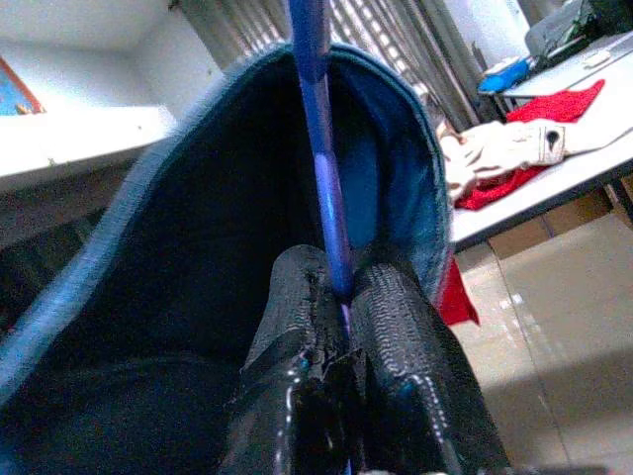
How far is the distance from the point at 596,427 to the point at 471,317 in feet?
2.034

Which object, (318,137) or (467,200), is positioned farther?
(467,200)

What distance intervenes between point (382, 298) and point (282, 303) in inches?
0.67

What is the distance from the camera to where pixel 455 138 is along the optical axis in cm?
77.1

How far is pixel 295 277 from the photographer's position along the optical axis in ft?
0.243

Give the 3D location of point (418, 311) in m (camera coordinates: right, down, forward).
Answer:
(0.016, 0.013, 0.064)

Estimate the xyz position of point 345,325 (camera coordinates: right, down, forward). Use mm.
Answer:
(5, 16, 70)

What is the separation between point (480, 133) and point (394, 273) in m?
0.750

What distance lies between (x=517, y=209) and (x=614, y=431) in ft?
2.323

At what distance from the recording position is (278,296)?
7.1 cm

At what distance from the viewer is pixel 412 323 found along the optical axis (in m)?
0.061

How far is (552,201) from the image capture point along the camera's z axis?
55.2cm

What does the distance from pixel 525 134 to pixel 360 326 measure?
2.260 feet

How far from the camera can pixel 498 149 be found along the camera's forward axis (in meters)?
0.673

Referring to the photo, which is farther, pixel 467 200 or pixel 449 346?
pixel 467 200

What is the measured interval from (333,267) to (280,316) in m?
0.016

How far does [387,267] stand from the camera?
0.076 metres

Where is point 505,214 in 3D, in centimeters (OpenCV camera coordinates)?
(27.8, -2.9, 58.7)

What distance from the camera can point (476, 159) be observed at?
71.2 centimetres

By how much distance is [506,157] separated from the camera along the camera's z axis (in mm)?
656
